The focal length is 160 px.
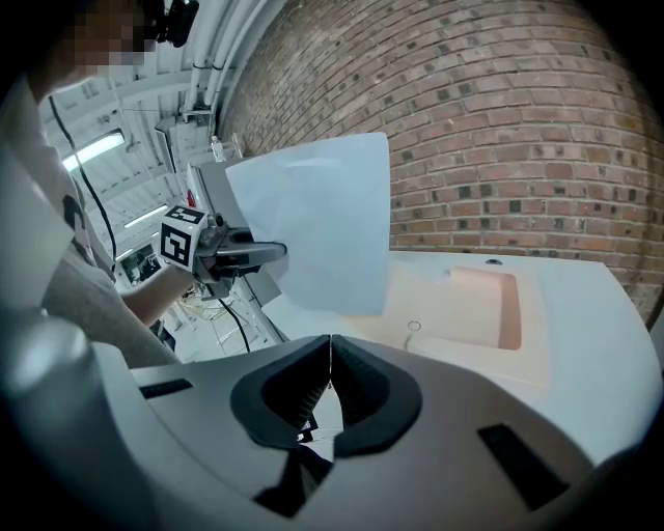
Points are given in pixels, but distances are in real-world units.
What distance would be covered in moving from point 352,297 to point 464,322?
0.263 metres

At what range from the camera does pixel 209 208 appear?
2.325 feet

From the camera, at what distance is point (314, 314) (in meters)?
0.480

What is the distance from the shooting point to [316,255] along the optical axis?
0.243 m

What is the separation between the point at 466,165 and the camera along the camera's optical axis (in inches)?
15.22

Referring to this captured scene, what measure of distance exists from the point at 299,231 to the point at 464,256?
1.992 ft

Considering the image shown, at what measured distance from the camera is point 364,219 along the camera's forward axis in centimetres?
19.9

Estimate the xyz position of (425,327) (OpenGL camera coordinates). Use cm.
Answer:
(21.0, -14.8, -30.5)

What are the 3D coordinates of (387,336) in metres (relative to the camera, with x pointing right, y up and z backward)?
(0.125, -0.170, -0.322)

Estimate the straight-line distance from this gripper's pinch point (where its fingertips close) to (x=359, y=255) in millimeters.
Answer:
147

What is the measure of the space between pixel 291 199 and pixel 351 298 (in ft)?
0.626

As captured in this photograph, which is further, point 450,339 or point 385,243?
point 450,339

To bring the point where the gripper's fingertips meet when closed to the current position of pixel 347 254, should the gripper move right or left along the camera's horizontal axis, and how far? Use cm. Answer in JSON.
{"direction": "right", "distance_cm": 3.0}

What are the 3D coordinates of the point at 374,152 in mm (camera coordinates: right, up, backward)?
(47, 120, -152)

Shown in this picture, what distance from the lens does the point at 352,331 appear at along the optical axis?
0.373 meters

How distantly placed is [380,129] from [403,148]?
13.1cm

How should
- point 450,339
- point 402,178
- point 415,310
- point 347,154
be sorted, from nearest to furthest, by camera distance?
point 347,154 < point 450,339 < point 415,310 < point 402,178

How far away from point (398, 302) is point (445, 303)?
0.405 feet

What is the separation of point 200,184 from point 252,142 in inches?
33.22

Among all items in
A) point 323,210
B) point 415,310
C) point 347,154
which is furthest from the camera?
point 415,310

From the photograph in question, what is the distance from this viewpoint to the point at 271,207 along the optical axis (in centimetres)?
20.8

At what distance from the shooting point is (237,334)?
5.218ft

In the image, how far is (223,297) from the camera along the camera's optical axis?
0.244 meters

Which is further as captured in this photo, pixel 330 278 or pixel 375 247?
pixel 330 278

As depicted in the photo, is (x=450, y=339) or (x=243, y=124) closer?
(x=450, y=339)

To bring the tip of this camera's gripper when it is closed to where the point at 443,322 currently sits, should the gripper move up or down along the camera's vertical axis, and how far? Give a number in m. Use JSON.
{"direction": "down", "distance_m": 0.085}

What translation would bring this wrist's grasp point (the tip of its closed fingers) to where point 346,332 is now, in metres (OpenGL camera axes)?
(0.043, -0.128, -0.269)
